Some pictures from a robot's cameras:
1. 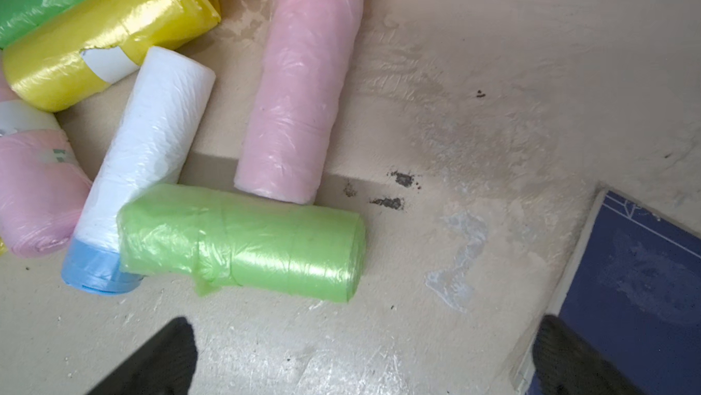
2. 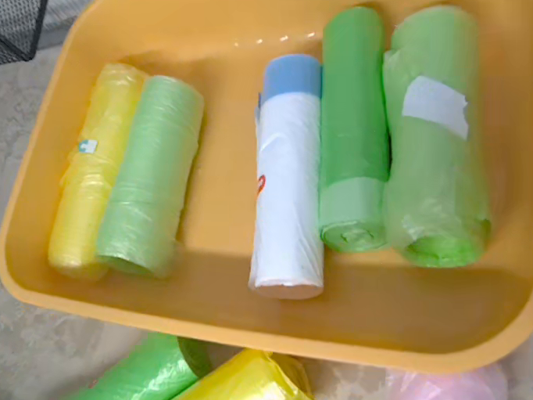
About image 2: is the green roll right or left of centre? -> right
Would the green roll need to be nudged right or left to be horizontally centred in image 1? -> right
